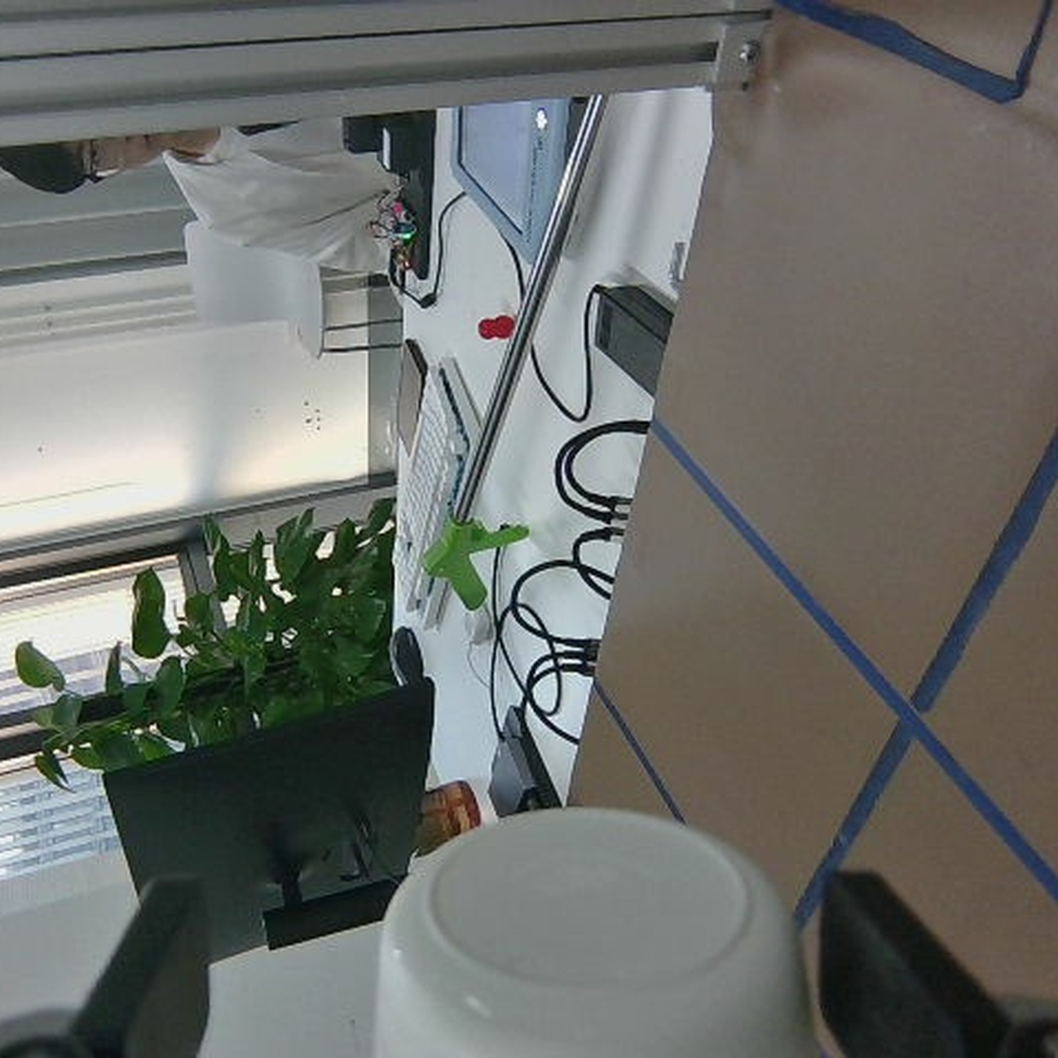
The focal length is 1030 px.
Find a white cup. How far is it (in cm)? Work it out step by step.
Pixel: (565, 931)
Endpoints: (384, 933), (794, 933)
Size in the image = 794 - 384 = 410 px
True size: about 6.2 cm
Distance = focal length * true size / size in the image = 1030 * 6.2 / 410 = 15.6 cm
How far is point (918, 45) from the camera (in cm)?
37.9
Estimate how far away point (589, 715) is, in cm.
80.4
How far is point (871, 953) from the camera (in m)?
0.13
